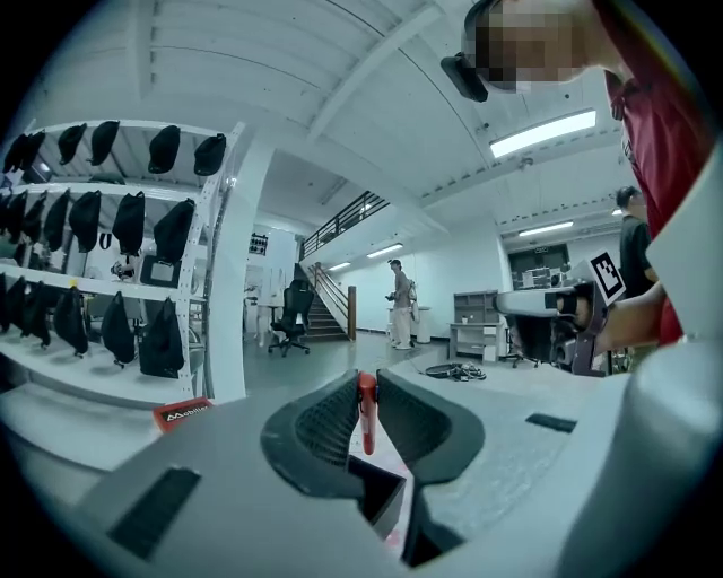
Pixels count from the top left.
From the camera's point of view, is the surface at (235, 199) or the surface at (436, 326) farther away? the surface at (436, 326)
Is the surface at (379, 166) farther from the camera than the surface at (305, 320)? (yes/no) no
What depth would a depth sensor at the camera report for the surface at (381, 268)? 15.7 ft
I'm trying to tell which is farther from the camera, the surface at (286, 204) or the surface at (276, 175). the surface at (286, 204)
